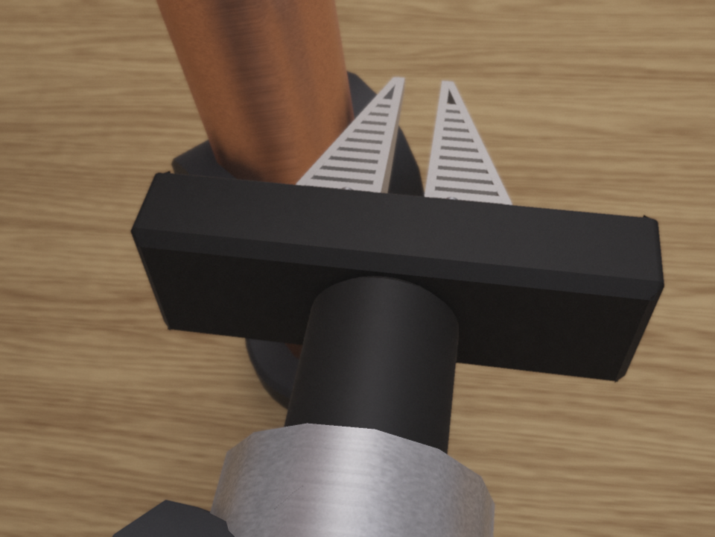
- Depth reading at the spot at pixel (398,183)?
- 43 cm.
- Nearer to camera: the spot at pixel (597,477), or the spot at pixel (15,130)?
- The spot at pixel (597,477).
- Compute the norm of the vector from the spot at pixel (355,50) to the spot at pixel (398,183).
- 39 cm.
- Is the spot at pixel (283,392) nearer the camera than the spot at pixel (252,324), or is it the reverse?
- The spot at pixel (252,324).
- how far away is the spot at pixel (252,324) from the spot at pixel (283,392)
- 29 cm.
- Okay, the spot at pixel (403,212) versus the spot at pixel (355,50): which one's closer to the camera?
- The spot at pixel (403,212).
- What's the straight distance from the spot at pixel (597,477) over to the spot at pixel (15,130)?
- 60 cm.
